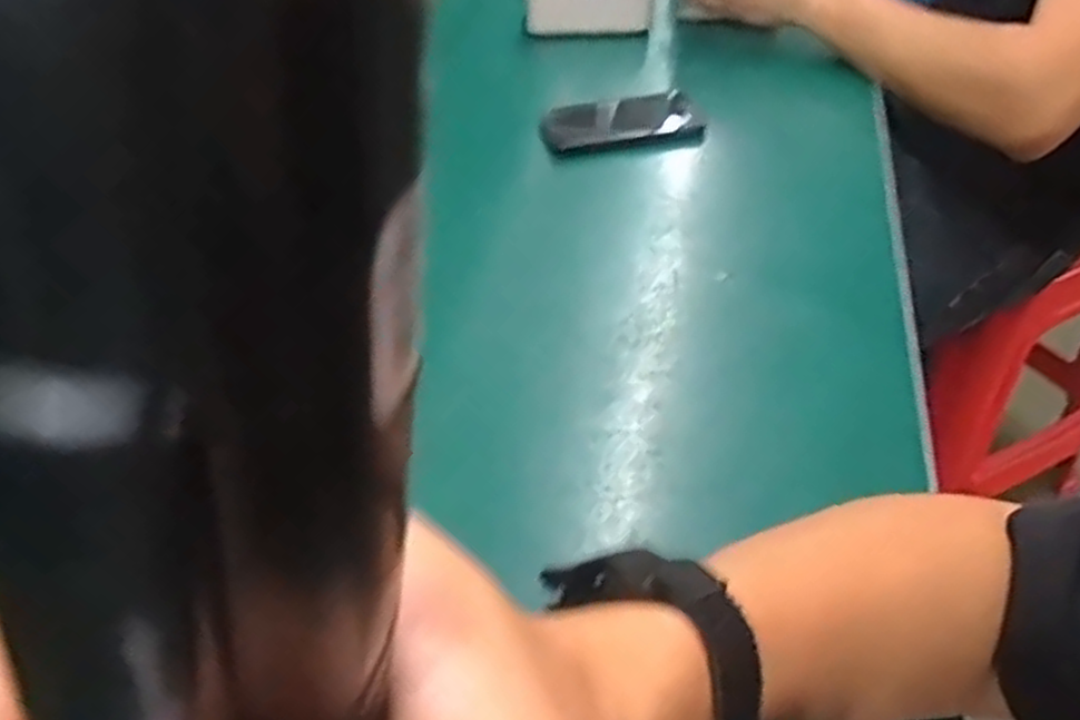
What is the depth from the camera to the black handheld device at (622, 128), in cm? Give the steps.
Edges: (540, 136), (701, 116)
Physical size parallel to the image plane ≈ 13.6 cm
Size in pixels = √((701 − 540)² + (136 − 116)²) = 162 px
Focal length ≈ 830 px
Depth = focal length × physical size ÷ size in pixels = 830 × 13.6 ÷ 162 = 69.7 cm
